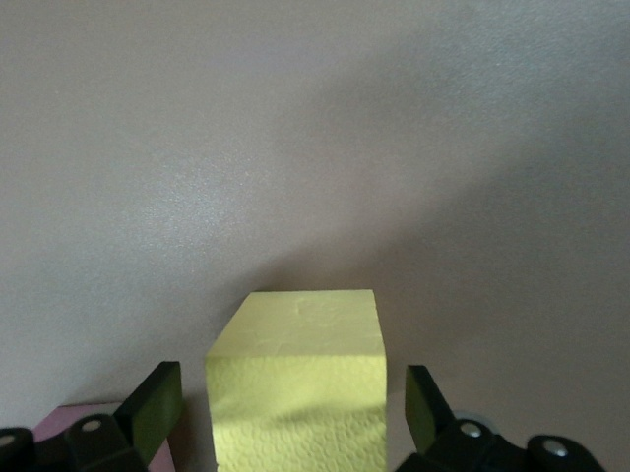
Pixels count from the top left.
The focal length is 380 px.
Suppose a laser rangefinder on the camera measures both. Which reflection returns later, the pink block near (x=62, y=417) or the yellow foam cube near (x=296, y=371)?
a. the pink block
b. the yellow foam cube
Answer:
a.
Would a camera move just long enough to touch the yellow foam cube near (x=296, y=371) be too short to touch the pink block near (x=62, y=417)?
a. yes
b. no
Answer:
a.
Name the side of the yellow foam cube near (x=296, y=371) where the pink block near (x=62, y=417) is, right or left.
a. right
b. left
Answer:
b.
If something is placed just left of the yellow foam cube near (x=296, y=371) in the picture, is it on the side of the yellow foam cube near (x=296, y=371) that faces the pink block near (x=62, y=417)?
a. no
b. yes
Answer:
b.
